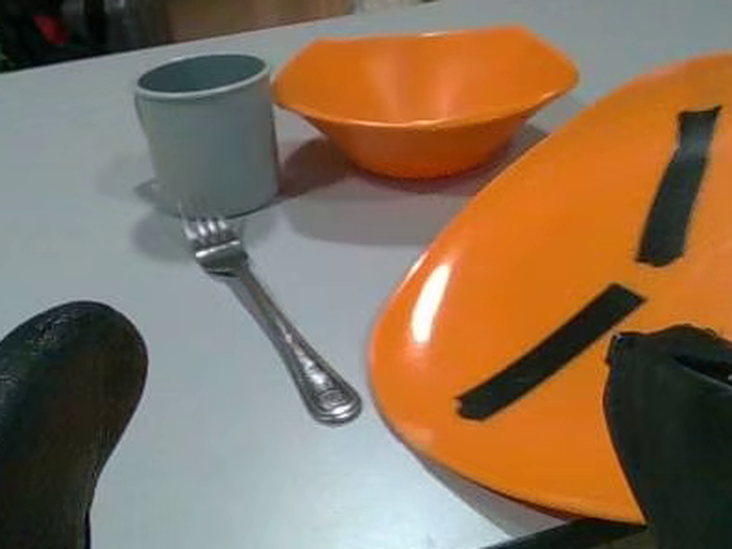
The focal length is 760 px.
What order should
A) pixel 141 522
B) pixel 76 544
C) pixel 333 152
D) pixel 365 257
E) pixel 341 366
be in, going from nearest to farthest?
pixel 76 544, pixel 141 522, pixel 341 366, pixel 365 257, pixel 333 152

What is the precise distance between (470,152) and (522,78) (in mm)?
94

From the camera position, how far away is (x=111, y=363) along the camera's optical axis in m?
0.09

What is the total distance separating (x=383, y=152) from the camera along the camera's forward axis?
17.52 inches

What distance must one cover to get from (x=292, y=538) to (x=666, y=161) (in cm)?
23.3

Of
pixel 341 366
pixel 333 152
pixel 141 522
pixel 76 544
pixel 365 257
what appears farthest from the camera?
pixel 333 152

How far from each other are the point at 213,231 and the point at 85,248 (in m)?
0.08

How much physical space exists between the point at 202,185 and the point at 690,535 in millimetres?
389

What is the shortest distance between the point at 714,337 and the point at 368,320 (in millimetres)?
269

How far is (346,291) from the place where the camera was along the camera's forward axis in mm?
381

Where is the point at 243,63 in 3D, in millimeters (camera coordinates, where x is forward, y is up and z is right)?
(464, 129, -76)

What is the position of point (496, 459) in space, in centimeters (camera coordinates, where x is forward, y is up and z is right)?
(27.0, -6.5, 4.5)

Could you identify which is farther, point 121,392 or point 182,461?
point 182,461

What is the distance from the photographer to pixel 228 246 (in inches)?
16.24

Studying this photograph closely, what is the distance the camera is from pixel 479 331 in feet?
1.07

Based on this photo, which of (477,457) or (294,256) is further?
(294,256)

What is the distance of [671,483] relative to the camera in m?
0.09

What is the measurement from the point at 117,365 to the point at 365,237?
13.29 inches

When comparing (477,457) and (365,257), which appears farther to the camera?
(365,257)

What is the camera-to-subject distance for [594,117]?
1.230ft

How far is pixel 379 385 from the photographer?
309 mm

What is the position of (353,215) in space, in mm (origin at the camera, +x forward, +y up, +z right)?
(448, 34, -8)

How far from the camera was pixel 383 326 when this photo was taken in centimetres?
33.4
